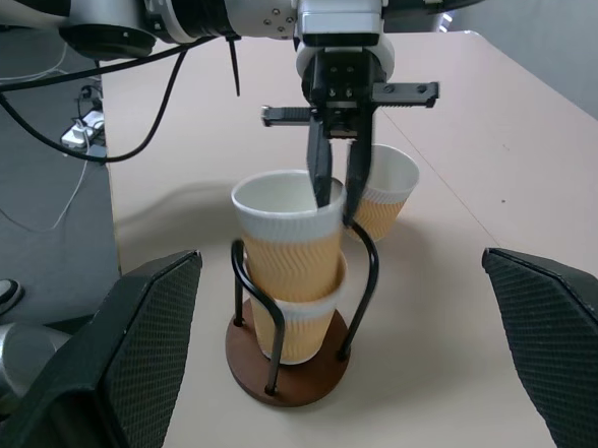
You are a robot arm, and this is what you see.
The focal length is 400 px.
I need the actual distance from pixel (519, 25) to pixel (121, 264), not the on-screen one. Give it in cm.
95.1 cm
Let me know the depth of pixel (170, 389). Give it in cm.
8.0 cm
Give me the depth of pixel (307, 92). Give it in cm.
26.2 cm
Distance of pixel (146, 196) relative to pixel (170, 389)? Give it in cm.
38.9 cm
